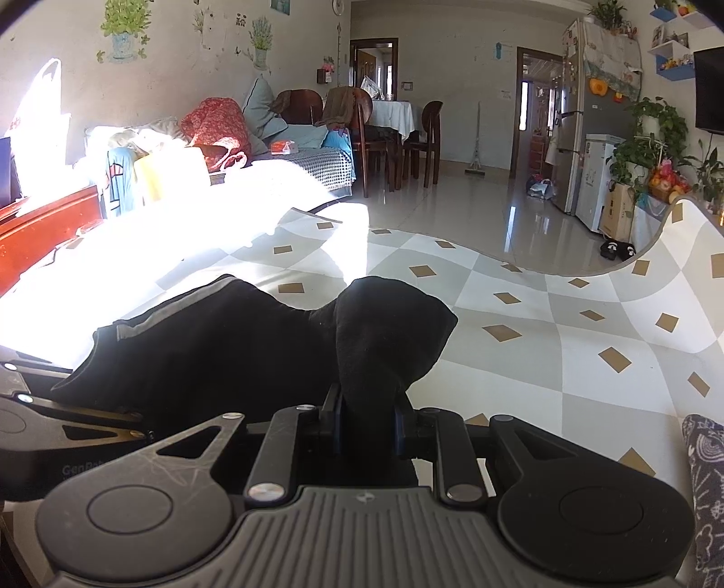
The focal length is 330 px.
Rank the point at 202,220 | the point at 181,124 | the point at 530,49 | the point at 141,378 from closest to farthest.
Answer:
the point at 141,378 → the point at 202,220 → the point at 181,124 → the point at 530,49

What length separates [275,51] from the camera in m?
2.03

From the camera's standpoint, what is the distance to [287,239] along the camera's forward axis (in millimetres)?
833

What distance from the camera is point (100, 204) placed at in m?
0.72

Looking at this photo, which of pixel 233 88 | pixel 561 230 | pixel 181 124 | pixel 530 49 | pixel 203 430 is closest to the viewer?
pixel 203 430

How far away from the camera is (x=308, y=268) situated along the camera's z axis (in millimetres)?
675

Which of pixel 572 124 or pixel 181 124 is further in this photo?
pixel 572 124

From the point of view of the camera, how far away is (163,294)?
57.4 cm

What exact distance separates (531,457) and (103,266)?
0.77m

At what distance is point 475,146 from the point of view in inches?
162.14

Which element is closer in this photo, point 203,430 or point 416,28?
point 203,430

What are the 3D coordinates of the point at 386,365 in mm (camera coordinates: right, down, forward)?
(8, 19, 125)

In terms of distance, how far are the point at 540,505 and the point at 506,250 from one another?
1802 mm

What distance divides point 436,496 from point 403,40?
5.29m

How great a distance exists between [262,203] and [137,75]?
47.35 inches

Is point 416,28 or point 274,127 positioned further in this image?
point 416,28

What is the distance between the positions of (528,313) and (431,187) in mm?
2793

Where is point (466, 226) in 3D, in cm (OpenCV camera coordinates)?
(63.0, -54.2, 197.7)

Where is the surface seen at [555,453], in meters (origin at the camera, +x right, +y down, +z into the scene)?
(0.045, 0.032, 0.065)

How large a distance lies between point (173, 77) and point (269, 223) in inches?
54.94

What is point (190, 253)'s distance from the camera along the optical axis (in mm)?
701

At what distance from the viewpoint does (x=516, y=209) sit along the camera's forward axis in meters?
2.55

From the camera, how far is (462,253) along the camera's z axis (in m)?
0.77
